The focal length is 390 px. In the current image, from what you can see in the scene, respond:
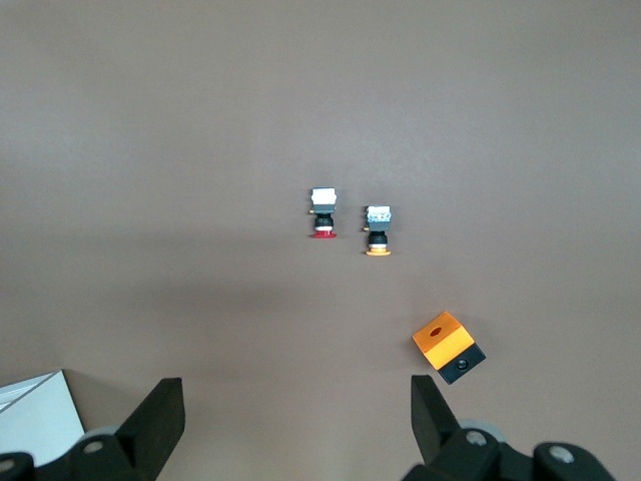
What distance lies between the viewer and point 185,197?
60.9cm

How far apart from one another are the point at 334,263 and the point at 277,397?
0.251 metres

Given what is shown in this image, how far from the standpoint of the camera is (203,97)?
588mm

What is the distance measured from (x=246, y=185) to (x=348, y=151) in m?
0.167

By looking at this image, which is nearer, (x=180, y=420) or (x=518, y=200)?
(x=180, y=420)

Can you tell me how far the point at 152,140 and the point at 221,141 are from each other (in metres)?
0.107

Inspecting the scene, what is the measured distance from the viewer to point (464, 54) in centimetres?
58.3

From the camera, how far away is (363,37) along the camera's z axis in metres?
0.578

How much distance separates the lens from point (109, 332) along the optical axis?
0.637m

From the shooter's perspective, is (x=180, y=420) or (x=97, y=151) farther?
(x=97, y=151)

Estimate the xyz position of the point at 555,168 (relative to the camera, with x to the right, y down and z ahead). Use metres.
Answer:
(0.368, -0.116, 0.610)

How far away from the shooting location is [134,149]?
0.598 metres

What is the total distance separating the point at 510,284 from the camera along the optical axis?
63.5 cm

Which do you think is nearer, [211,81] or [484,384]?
[211,81]

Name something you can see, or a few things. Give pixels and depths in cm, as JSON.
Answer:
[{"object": "yellow-capped push button", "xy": [378, 230], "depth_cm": 59.4}, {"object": "orange block", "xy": [449, 346], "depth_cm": 57.2}]

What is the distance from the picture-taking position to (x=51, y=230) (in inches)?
24.12

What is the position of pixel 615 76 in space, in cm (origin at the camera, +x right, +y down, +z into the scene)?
(45.0, -25.4, 59.1)

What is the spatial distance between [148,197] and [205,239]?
0.362 ft
